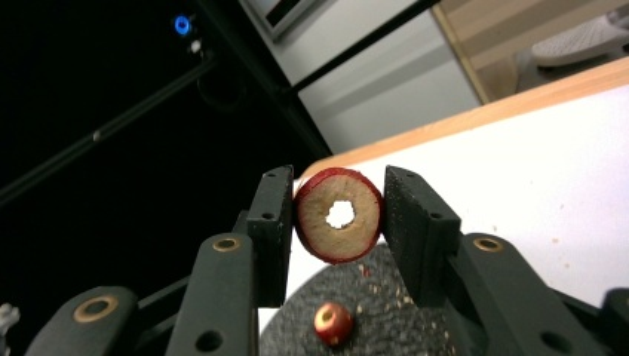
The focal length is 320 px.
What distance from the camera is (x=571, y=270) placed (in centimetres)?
18.5

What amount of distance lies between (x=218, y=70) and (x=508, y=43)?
124.8 centimetres

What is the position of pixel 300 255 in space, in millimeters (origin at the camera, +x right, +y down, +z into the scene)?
(-17, 98, 404)

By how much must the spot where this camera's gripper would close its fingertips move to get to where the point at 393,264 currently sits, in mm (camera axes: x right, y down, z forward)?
(55, 63, 143)

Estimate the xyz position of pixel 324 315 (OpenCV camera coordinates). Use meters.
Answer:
(0.008, 0.106, 0.247)

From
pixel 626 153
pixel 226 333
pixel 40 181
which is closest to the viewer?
pixel 226 333

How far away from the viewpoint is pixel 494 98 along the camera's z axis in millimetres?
1416

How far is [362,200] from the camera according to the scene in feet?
0.336

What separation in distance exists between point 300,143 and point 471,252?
1586 mm

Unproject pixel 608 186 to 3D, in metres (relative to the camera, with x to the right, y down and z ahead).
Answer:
(0.195, 0.006, 0.212)

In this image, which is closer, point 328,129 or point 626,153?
point 626,153

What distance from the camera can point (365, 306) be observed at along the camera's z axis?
249 mm

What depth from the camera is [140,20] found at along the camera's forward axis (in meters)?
1.366

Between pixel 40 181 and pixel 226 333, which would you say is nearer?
pixel 226 333

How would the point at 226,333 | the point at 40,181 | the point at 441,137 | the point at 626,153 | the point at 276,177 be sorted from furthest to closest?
1. the point at 40,181
2. the point at 441,137
3. the point at 626,153
4. the point at 276,177
5. the point at 226,333

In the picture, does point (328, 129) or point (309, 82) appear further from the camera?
point (328, 129)

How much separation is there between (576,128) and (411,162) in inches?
6.86

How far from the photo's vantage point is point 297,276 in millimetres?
370

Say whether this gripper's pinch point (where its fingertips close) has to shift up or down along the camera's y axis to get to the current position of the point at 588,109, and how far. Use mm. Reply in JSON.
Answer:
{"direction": "up", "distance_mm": 67}

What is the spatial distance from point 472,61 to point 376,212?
1471 mm

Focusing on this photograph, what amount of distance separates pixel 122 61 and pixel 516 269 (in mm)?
1560

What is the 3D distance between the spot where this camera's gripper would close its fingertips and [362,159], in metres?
0.449

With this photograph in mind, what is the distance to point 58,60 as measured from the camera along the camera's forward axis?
3.819ft

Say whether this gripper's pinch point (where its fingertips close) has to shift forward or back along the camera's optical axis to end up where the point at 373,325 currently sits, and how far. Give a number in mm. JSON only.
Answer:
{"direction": "forward", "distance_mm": 119}

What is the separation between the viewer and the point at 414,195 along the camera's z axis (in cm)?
8.5

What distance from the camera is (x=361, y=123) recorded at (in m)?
1.772

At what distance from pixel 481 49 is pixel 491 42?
0.143ft
